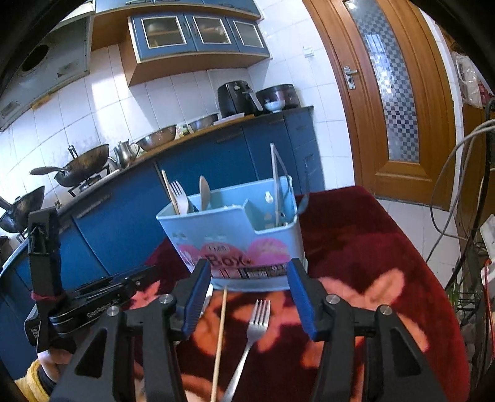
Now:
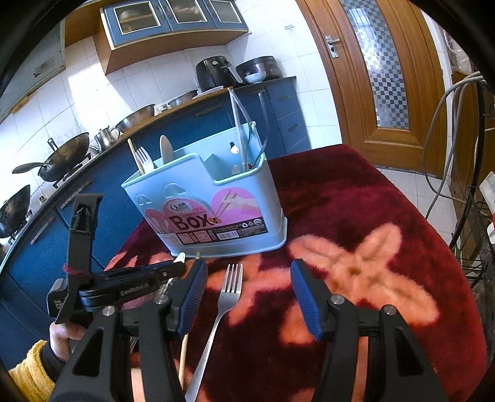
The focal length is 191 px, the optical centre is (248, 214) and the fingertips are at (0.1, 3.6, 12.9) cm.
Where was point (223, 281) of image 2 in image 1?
[252, 314]
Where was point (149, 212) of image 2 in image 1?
[184, 247]
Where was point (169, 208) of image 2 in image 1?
[207, 248]
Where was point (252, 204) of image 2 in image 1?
[284, 251]
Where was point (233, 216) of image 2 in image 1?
[266, 260]
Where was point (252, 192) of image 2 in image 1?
[285, 242]
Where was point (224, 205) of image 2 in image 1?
[259, 251]
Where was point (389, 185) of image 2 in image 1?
[398, 231]
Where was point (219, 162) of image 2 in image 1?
[253, 209]
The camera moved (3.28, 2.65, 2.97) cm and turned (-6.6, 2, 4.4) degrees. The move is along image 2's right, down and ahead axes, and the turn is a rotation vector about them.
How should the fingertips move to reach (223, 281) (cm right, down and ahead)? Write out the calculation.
Same point in image 1: (252, 314)
Lens distortion: large, but it mostly cancels out here
Corrected for the turn = (252, 314) rotated by (6.6, -2, -4.4) degrees = (252, 287)
Parallax in x = 252 − 223 = 29 px
Pixels from centre = 252 − 248 = 4 px
Depth = (focal length × move right − pixels from centre × move ahead) / parallax = (191 × 3.28 − 4 × 2.97) / 29 = (626.48 − 11.88) / 29 = 614.6 / 29 = 21.2 cm
Right of the camera ≈ -2.9 cm
Down from the camera ≈ 7.8 cm
Offset = (right, down, depth) − fingertips = (-2.9, 7.8, 21.2) − (0.1, 3.6, 12.9) = (-3.0, 4.2, 8.3) cm
If I closed now, would that point be between the fingertips? no
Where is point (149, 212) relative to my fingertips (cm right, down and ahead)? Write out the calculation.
Same point in image 1: (184, 247)
Lens distortion: too large to triangulate
Estimated depth ≈ 23.1 cm
Right of the camera ≈ -13.2 cm
Down from the camera ≈ -0.3 cm
Offset = (right, down, depth) − fingertips = (-13.2, -0.3, 23.1) − (0.1, 3.6, 12.9) = (-13.3, -3.9, 10.2) cm
If I closed now, would that point be between the fingertips? no
